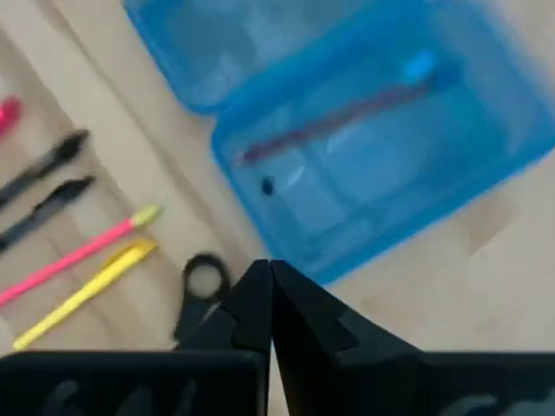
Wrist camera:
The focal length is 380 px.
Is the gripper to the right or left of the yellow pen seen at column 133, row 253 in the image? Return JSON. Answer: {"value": "right"}
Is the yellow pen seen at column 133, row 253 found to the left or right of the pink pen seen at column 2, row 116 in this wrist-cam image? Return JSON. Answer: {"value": "right"}
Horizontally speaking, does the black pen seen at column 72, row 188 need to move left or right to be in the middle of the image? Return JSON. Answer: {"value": "right"}
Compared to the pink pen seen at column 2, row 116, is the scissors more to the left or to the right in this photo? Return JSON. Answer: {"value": "right"}
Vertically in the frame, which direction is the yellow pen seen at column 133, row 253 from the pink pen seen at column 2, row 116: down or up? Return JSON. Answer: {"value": "down"}
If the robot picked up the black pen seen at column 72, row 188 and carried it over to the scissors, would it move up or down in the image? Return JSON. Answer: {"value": "down"}
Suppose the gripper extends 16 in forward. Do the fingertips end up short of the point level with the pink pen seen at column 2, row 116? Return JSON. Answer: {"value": false}
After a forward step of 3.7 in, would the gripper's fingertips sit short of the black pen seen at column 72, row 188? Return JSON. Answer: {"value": true}
